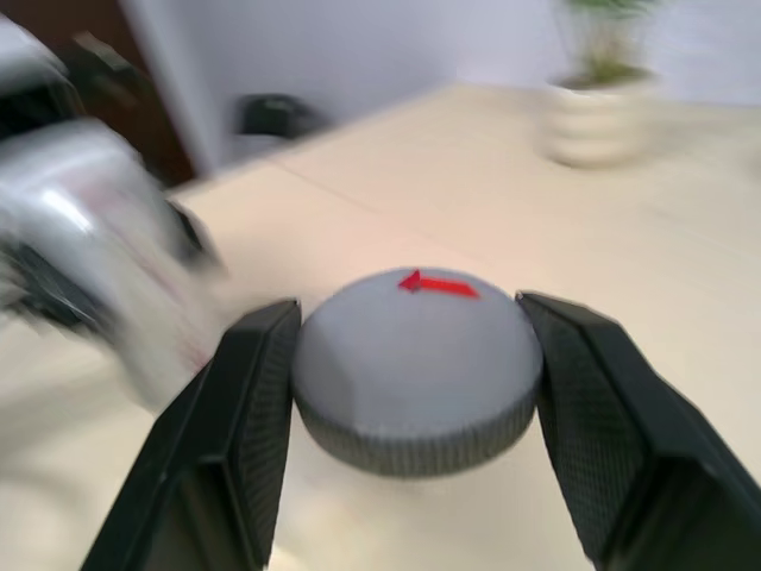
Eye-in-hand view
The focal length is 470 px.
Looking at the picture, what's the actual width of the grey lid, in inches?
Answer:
1.8 inches
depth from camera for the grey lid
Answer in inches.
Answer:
3.3 inches
